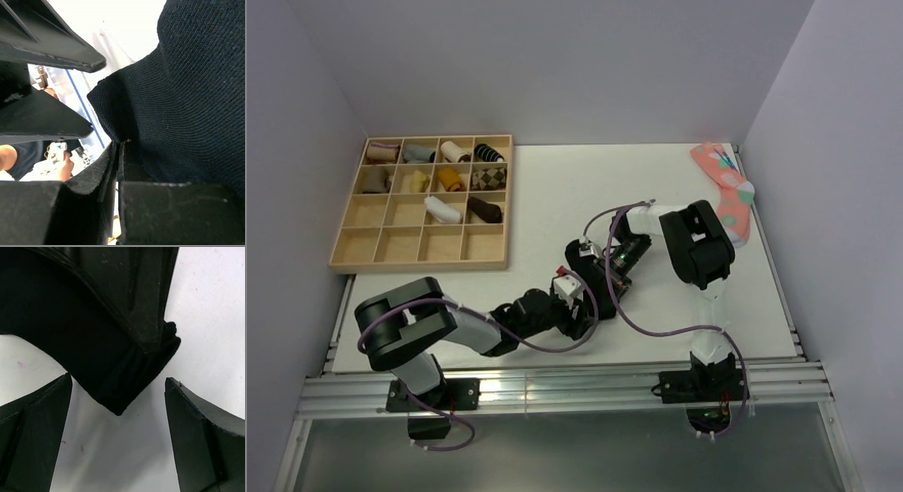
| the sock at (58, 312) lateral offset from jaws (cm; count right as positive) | -4.9 |
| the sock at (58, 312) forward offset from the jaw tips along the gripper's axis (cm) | 6.0 |
